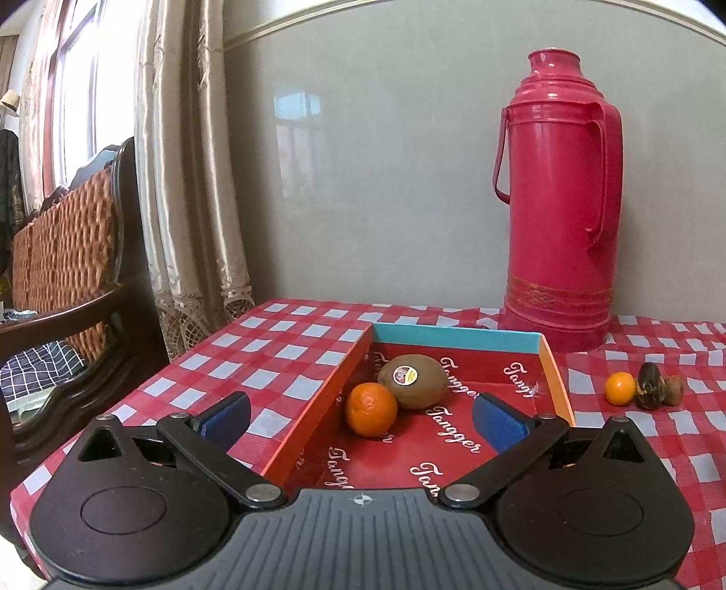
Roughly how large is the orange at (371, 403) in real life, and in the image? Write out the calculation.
Real size ≈ 4.3 cm
Opposite edges: (371, 382), (371, 437)
Size in pixels = 437 - 382 = 55 px
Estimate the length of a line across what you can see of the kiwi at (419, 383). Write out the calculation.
Real size ≈ 5.1 cm
Opposite edges: (395, 358), (436, 402)
Size in pixels = √((436 - 395)² + (402 - 358)²) = 60 px
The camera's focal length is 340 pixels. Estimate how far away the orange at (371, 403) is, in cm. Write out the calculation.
Depth = focal length · real size / size in pixels = 340 · 4.3 / 55 = 26.6 cm
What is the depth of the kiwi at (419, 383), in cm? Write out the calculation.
Depth = focal length · real size / size in pixels = 340 · 5.1 / 60 = 28.9 cm
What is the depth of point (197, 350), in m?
0.42
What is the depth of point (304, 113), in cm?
51.2
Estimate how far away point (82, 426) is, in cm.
47.5
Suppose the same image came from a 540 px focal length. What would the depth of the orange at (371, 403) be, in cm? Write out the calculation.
Depth = focal length · real size / size in pixels = 540 · 4.3 / 55 = 42.2 cm
